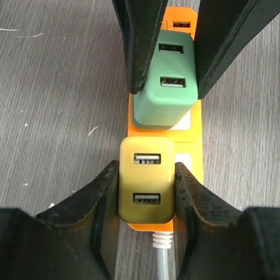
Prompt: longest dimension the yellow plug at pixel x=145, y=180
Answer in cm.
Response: approx. 3.9 centimeters

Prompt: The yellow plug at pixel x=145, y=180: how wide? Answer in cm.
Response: approx. 2.4 centimeters

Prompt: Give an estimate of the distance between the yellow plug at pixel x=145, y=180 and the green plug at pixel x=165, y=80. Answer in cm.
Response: approx. 4.8 centimeters

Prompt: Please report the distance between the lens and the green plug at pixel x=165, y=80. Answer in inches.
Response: approx. 4.9 inches

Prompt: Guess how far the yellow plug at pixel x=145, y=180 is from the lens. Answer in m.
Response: approx. 0.117 meters

